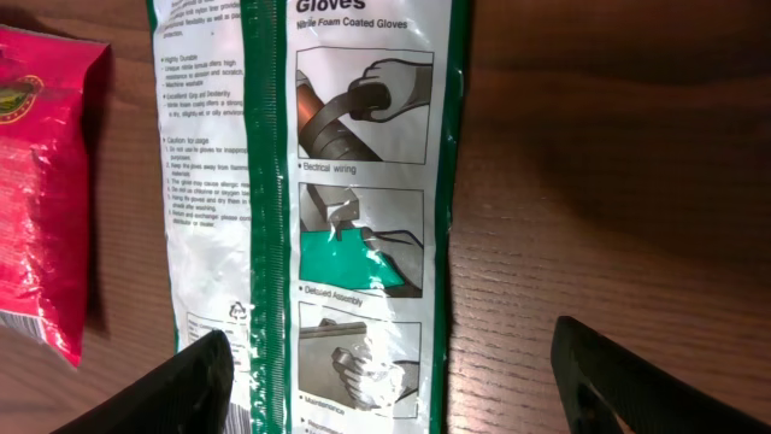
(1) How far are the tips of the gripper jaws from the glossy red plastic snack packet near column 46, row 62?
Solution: 20.6 cm.
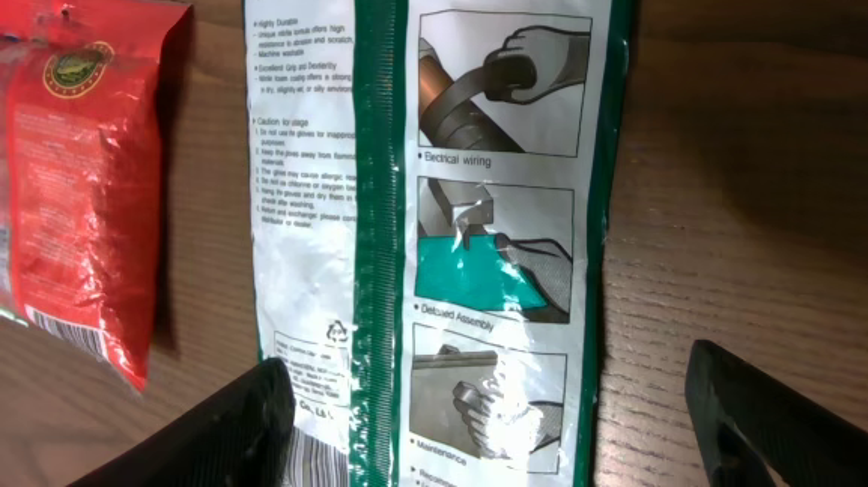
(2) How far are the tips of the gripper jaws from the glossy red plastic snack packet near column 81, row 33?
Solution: 21.4 cm.
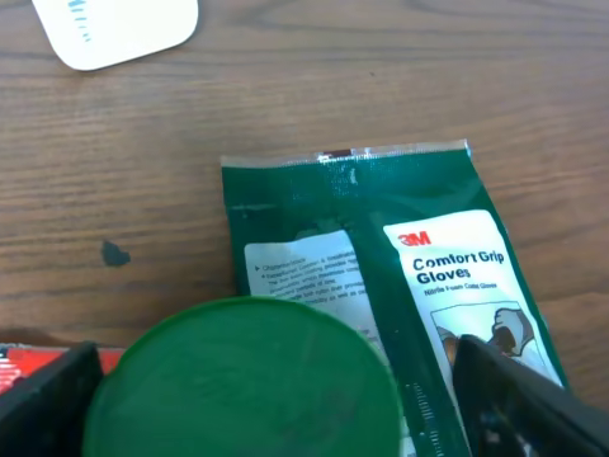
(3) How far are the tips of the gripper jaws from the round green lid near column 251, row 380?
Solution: 2.3 cm.
